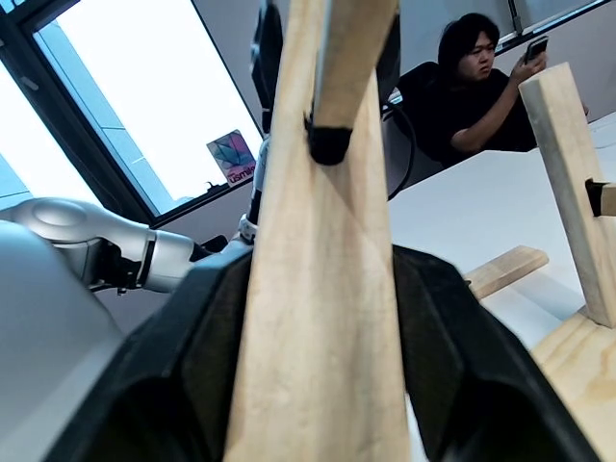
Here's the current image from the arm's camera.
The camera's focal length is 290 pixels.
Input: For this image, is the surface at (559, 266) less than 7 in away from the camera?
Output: No
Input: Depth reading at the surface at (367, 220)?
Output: 3.3 in
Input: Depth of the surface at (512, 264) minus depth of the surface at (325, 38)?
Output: 12.7 in
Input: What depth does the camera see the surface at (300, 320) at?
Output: 2.9 in
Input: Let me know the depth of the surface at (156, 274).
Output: 13.9 in
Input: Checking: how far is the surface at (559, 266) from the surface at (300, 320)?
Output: 16.4 in
